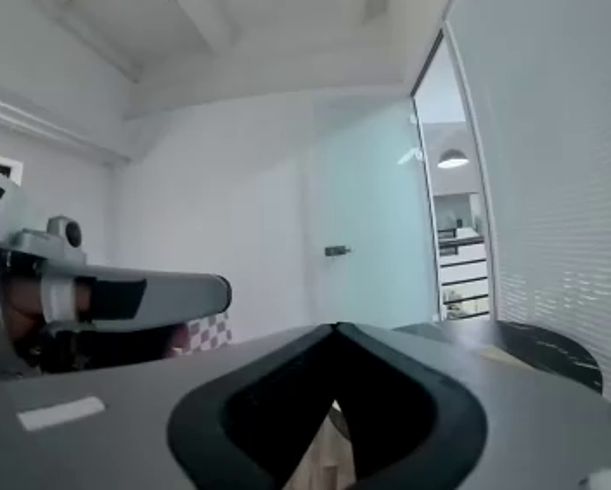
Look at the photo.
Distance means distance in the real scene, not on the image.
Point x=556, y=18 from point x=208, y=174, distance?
254 centimetres
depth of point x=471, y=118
109 centimetres
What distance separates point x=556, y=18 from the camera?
39 centimetres
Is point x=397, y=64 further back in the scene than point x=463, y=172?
no
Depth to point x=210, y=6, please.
184 centimetres
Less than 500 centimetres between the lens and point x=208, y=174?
yes
